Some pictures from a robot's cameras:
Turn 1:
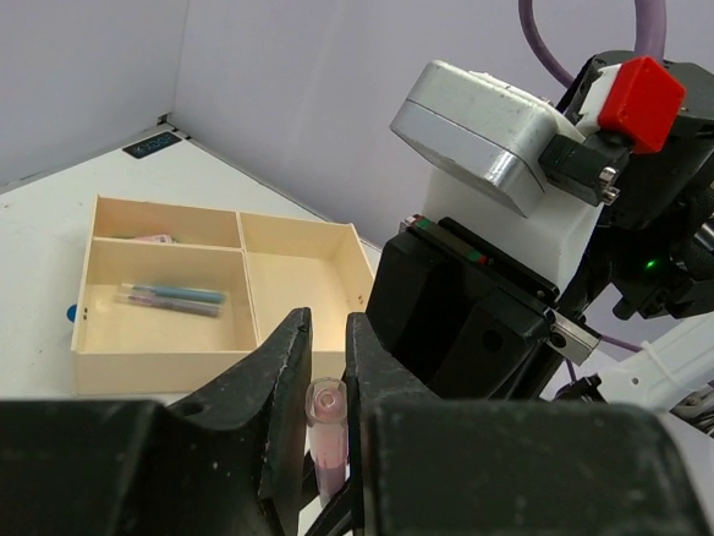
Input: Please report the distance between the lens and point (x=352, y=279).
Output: approximately 26.3 inches
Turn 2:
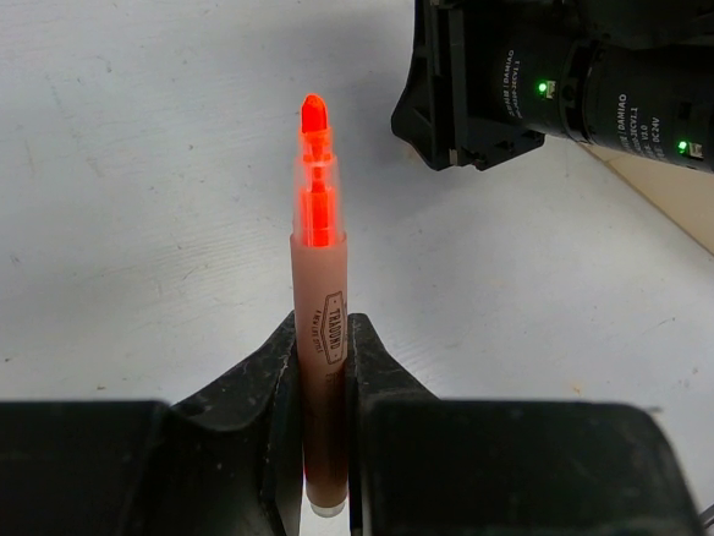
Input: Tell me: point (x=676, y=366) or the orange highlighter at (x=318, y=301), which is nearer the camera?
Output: the orange highlighter at (x=318, y=301)
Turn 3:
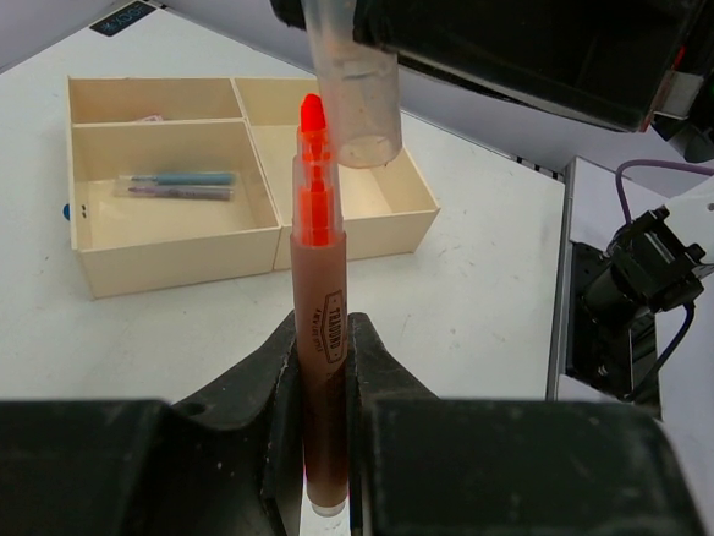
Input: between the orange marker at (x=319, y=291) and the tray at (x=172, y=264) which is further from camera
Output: the tray
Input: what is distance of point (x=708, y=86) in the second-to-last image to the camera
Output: approximately 6.0 inches
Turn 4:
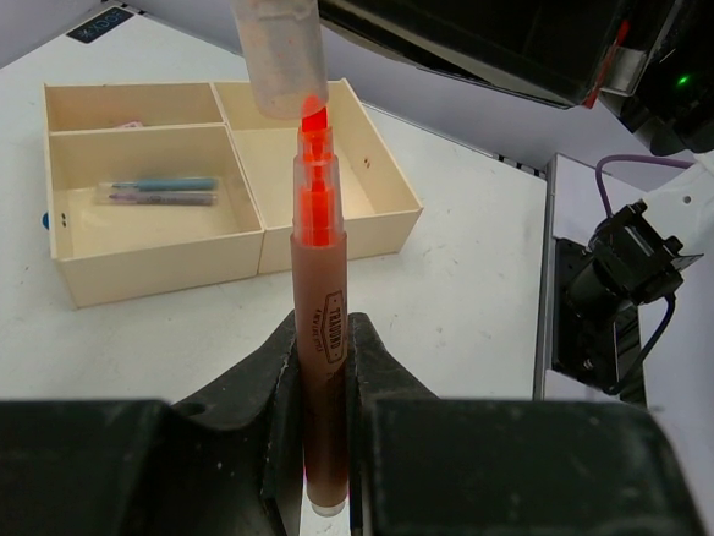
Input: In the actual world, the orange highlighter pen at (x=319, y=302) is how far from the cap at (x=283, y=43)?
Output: approximately 1.9 inches
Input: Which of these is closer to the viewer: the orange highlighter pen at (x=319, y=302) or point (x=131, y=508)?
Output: point (x=131, y=508)
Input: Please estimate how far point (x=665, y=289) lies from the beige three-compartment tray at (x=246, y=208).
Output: approximately 16.2 inches
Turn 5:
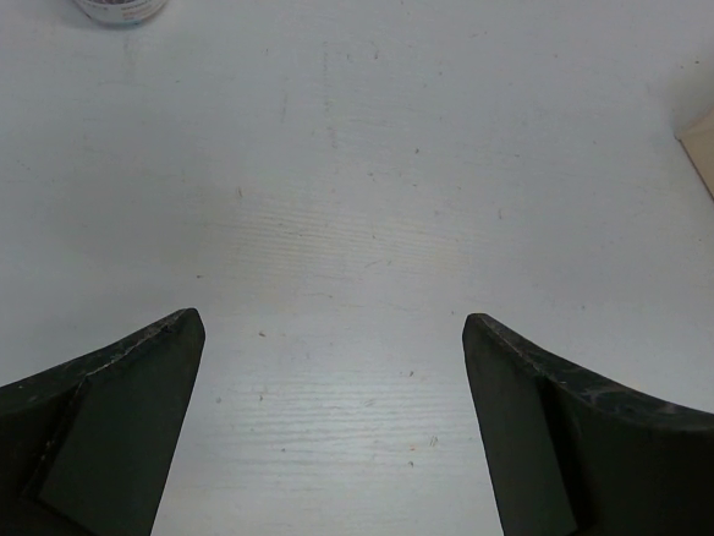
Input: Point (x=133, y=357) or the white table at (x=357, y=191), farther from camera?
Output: the white table at (x=357, y=191)
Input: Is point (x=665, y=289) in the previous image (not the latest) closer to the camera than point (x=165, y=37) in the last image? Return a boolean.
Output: false
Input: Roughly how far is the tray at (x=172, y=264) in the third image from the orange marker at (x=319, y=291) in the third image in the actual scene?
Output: approximately 14.0 inches
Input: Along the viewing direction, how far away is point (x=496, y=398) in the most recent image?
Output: approximately 4.6 inches
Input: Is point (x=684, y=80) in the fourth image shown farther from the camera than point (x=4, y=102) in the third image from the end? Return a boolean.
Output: false
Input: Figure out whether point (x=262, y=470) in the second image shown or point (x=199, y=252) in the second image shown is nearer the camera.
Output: point (x=262, y=470) in the second image shown
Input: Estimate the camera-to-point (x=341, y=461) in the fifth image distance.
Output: approximately 11.1 inches
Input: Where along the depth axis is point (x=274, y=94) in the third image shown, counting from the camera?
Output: approximately 22.5 inches
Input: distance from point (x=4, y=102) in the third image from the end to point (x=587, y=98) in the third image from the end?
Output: approximately 24.9 inches
